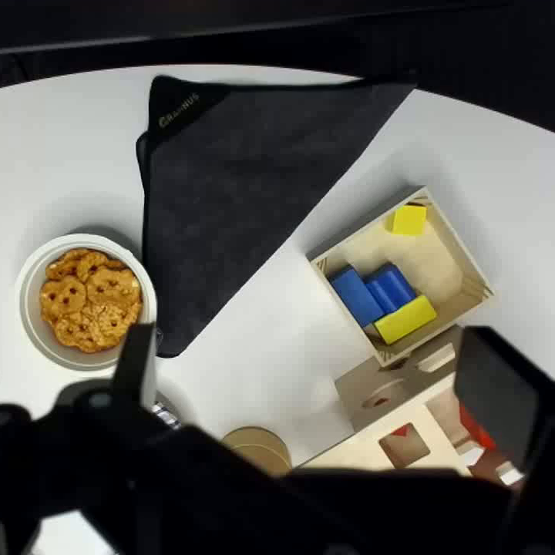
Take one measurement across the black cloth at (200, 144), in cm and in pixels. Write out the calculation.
Physical span ≈ 20.8 cm
Edge pixels: (149, 100), (295, 227)
Apparent span = √((295 - 149)² + (227 - 100)²) = 194 px
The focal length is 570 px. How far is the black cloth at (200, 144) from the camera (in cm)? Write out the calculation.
Distance = focal length × physical span / apparent span = 570 × 20.8 / 194 = 61.1 cm
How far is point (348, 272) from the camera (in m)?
0.591
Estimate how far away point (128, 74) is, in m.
0.610
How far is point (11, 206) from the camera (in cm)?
64.7
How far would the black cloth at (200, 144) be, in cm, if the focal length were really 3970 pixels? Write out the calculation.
Distance = focal length × physical span / apparent span = 3970 × 20.8 / 194 = 425.6 cm
